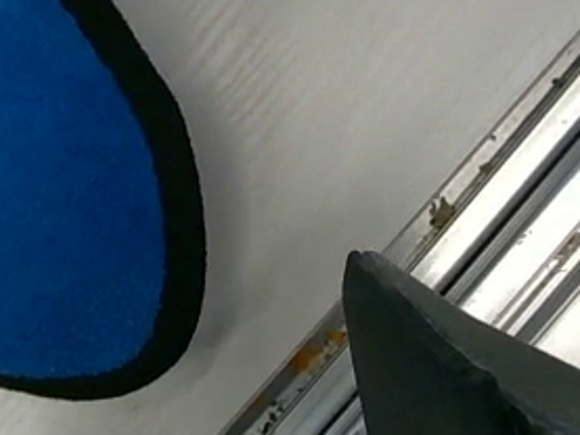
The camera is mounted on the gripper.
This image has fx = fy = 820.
**closer one? pixel <428, 316> / pixel <413, 105>**
Pixel <428, 316>

**Say the depth of pixel <461, 352>.**
10.3 centimeters

**What's the depth of pixel <233, 400> in this frame?**
21.8 centimeters

**What is the distance between the camera and pixel <11, 26>?**
19.6 centimeters

